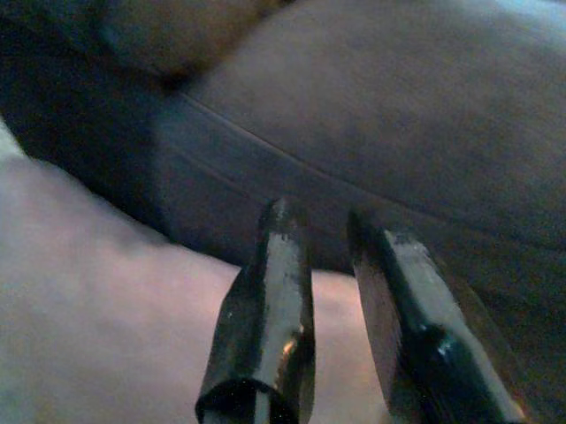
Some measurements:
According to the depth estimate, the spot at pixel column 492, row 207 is 234 mm from the camera.
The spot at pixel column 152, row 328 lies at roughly 276 mm from the camera.
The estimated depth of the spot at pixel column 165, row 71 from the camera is 250 mm.
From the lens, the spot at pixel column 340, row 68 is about 283 mm away.
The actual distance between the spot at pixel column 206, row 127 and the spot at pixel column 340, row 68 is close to 115 mm.
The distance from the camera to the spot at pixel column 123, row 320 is 283 mm.
